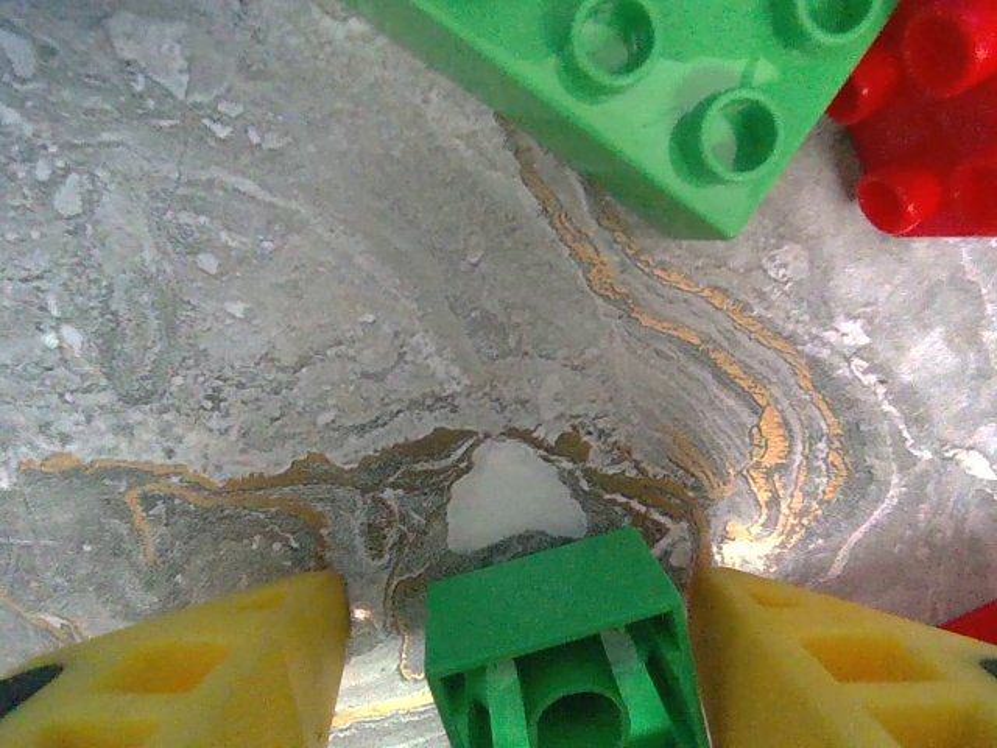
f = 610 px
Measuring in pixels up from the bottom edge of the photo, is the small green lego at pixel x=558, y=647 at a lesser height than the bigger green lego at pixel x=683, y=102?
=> yes
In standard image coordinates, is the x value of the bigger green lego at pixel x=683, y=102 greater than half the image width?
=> yes
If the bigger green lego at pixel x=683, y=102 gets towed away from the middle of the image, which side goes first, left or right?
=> right
